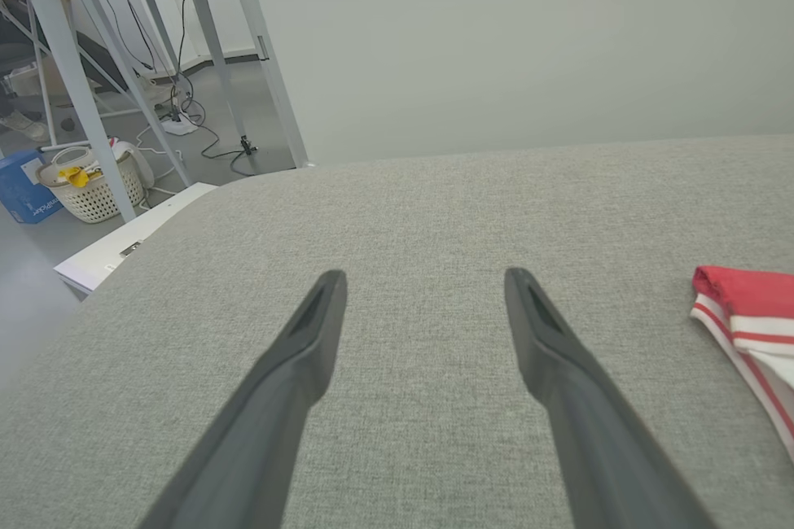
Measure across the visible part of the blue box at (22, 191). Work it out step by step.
Physical size ≈ 20.6 cm
Edges: (7, 157), (37, 221)
Apparent size = √((37 - 7)² + (221 - 157)²) = 71 px
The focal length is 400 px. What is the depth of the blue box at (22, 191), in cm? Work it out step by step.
Distance = focal length × physical size / apparent size = 400 × 20.6 / 71 = 116.1 cm
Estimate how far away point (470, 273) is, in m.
0.24
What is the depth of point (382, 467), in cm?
16.3
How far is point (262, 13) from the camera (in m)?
0.54
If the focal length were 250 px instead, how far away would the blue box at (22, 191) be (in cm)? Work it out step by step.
Distance = focal length × physical size / apparent size = 250 × 20.6 / 71 = 72.5 cm
